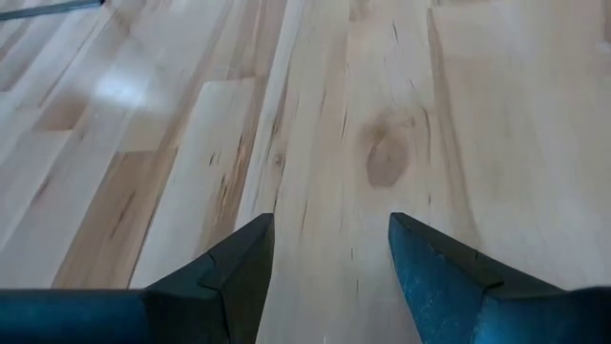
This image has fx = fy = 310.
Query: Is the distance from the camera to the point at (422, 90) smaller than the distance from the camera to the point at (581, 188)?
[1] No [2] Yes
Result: 1
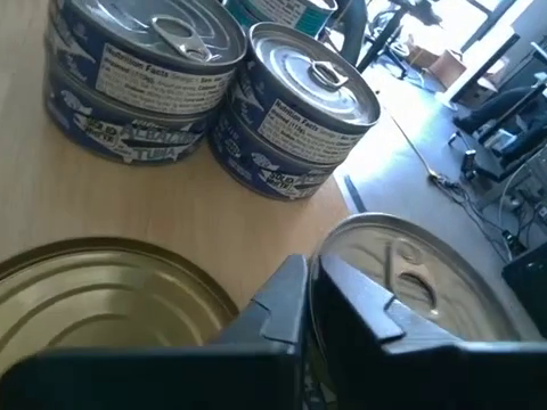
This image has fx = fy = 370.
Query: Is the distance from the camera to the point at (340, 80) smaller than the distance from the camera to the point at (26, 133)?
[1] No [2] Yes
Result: 1
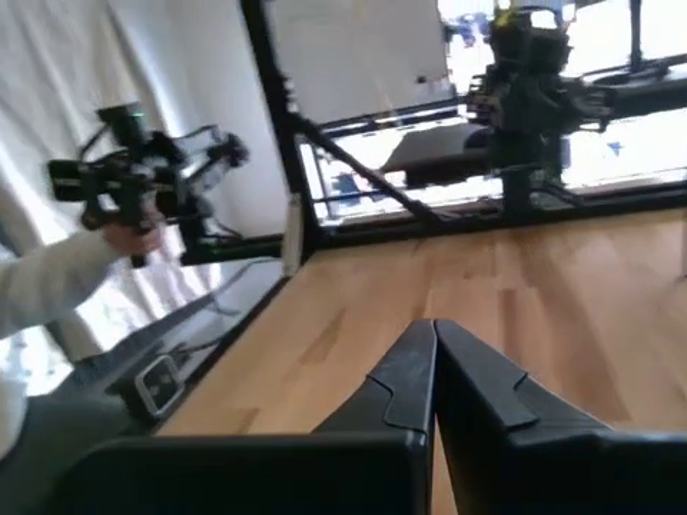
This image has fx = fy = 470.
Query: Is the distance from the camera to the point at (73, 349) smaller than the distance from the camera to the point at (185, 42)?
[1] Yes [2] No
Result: 1
